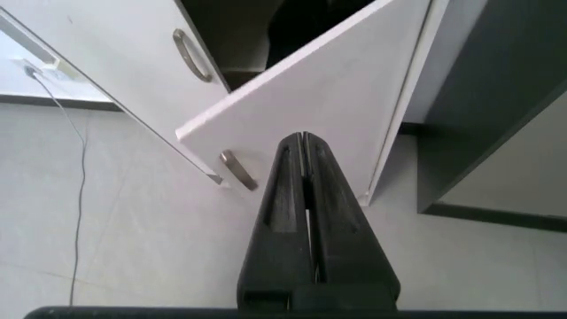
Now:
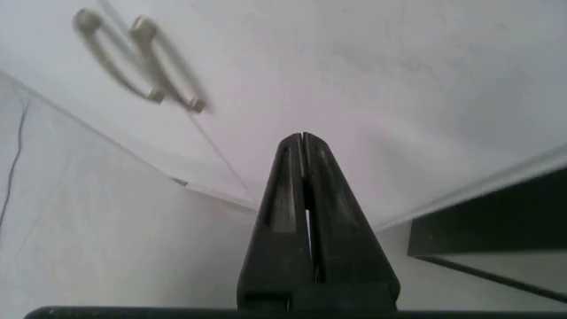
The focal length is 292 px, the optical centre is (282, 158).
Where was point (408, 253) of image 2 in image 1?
[418, 210]
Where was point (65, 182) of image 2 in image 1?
[122, 197]
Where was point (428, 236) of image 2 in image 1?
[429, 188]
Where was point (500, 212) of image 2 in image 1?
[464, 140]
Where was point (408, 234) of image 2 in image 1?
[417, 196]
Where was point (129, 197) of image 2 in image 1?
[175, 200]
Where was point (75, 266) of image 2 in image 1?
[138, 263]
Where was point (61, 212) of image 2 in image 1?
[122, 221]
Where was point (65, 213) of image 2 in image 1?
[125, 221]
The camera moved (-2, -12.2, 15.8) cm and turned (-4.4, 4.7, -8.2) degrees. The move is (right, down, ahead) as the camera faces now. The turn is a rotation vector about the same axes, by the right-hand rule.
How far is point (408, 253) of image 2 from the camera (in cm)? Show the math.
Same point in image 1: (418, 210)
Lens distortion: small
With the camera's turn undone = (418, 210) rotated by (4.4, -4.7, 8.2) degrees = (382, 202)
Parallax in y = 202 - 253 = -51 px
Pixels from centre = 202 - 158 = 44 px
Depth = (focal length × move down - pixels from centre × move ahead) / parallax = (292 × (-12.2) - 44 × 15.8) / (-51) = (-3562.4 - 695.2) / (-51) = -4257.6 / (-51) = 83.5 cm
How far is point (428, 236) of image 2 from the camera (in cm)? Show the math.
Same point in image 1: (429, 188)
Lens distortion: small
With the camera's turn undone = (429, 188) rotated by (4.4, -4.7, 8.2) degrees = (395, 183)
Parallax in y = 183 - 236 = -53 px
Pixels from centre = 183 - 158 = 25 px
Depth = (focal length × move down - pixels from centre × move ahead) / parallax = (292 × (-12.2) - 25 × 15.8) / (-53) = (-3562.4 - 395) / (-53) = -3957.4 / (-53) = 74.7 cm
